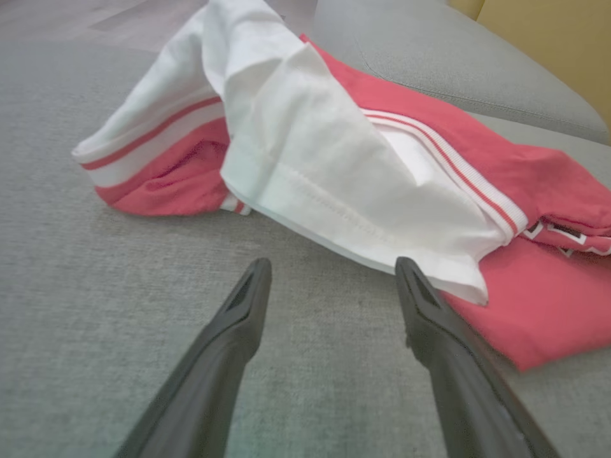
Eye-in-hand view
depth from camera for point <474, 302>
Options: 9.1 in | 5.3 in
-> 5.3 in
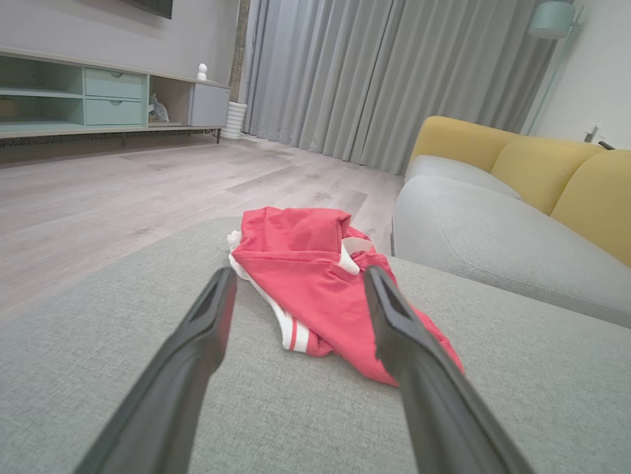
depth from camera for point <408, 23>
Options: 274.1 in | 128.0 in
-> 128.0 in
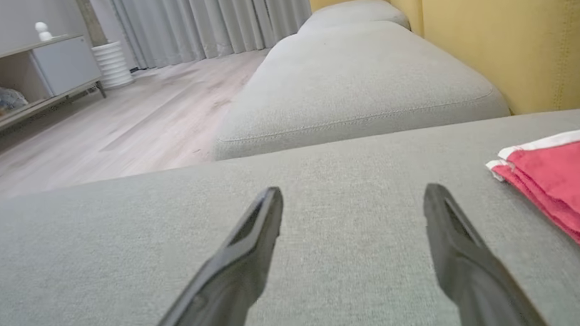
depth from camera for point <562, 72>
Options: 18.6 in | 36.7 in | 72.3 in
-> 18.6 in
